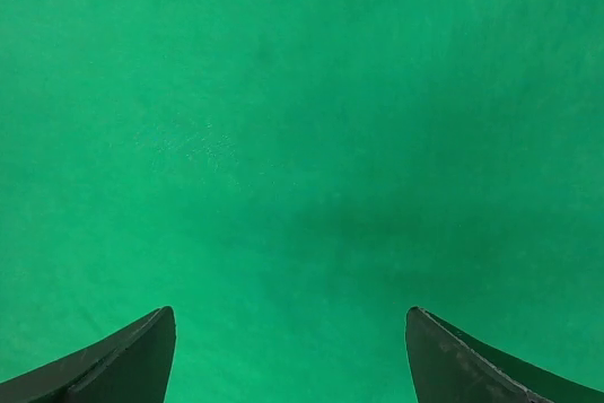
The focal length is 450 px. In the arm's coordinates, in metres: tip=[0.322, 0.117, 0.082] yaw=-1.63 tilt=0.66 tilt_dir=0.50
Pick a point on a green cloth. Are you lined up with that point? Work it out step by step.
Green cloth: at (290, 165)
Where the gripper would land if it went straight down: (347, 259)
Gap right in the picture ≈ -0.028 m
Gap up in the picture ≈ 0.042 m
Picture right, in the arm's axes = (cos(yaw), sin(yaw)) = (cos(-1.63), sin(-1.63)) = (-0.059, -0.998)
Picture up, in the arm's axes = (-sin(yaw), cos(yaw)) = (0.998, -0.059)
Move = gap right × picture right + gap up × picture up = -0.028 × (-0.059, -0.998) + 0.042 × (0.998, -0.059) = (0.044, 0.025) m
Target = tip + move = (0.322, 0.117) + (0.044, 0.025) = (0.366, 0.142) m
Distance to move = √(0.044² + 0.025²) = 0.051 m
Lined up (within 0.02 m)? 0.051 ≥ 0.02, so no
